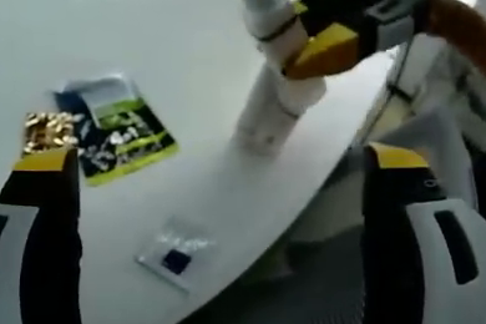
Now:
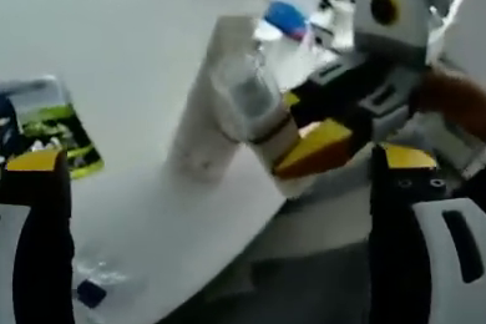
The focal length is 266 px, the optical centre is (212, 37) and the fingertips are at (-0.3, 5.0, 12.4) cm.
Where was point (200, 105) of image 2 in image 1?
[264, 87]
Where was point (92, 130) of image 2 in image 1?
[164, 118]
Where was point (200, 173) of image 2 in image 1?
[264, 147]
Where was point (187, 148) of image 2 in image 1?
[253, 127]
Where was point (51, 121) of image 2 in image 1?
[124, 113]
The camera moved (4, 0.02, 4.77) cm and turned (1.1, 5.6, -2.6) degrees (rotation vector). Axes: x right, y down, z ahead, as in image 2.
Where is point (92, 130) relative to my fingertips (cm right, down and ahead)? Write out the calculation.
Same point in image 1: (164, 118)
Lens distortion: too large to triangulate
Depth ≈ 27.1 cm
Right of the camera ≈ -13.8 cm
Down from the camera ≈ 10.7 cm
Offset = (right, down, depth) - fingertips = (-13.8, 10.7, 27.1) - (-0.3, 5.0, 12.4) = (-13.5, 5.7, 14.7) cm
Between the fingers? no
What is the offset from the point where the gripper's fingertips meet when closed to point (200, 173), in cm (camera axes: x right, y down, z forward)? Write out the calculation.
Same point in image 1: (264, 147)
Lens distortion: too large to triangulate
Depth ≈ 26.2 cm
Right of the camera ≈ -1.4 cm
Down from the camera ≈ 14.8 cm
Offset = (right, down, depth) - fingertips = (-1.4, 14.8, 26.2) - (-0.3, 5.0, 12.4) = (-1.1, 9.8, 13.8) cm
Between the fingers? no
